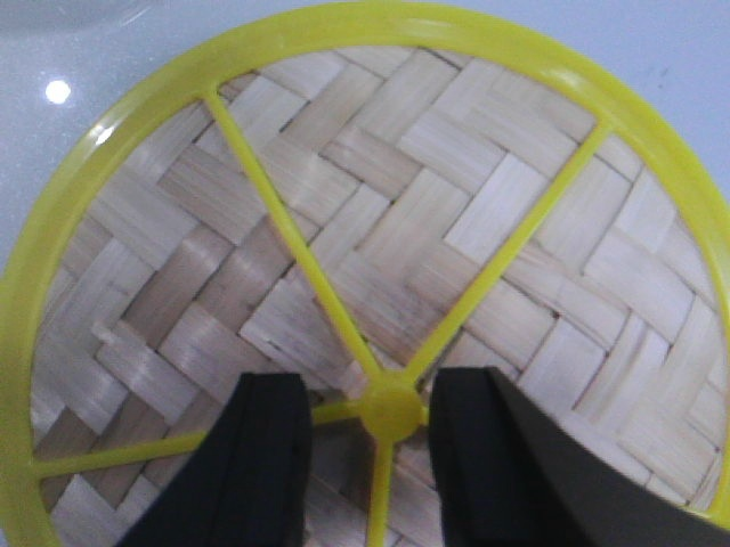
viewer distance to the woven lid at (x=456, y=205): 5.7 inches
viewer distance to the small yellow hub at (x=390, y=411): 5.2 inches
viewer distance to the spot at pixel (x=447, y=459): 4.0 inches
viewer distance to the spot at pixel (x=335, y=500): 5.3 inches
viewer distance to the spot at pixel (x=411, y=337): 5.4 inches
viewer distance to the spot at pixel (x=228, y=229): 5.7 inches
